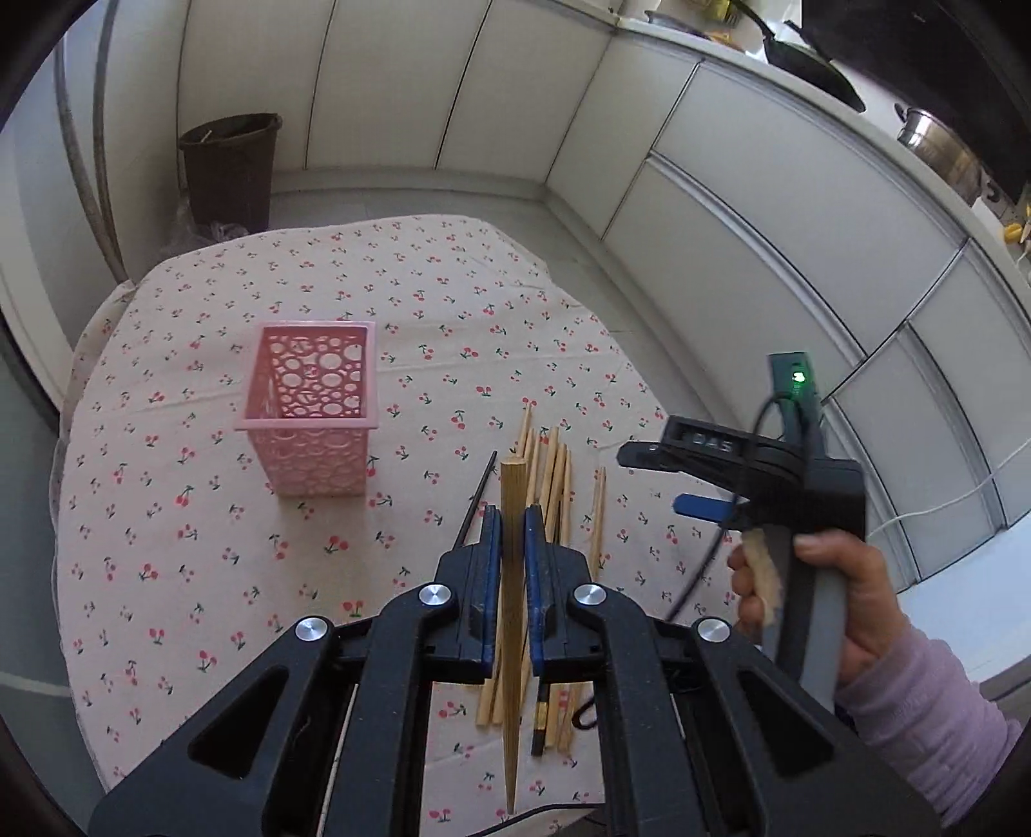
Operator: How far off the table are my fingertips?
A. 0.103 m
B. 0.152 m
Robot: B.
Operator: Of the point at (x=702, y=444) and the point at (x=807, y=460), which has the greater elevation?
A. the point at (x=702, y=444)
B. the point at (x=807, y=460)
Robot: B.
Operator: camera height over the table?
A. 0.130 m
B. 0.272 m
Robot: B.
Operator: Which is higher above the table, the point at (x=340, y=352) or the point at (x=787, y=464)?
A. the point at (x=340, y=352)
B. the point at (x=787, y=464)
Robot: B.
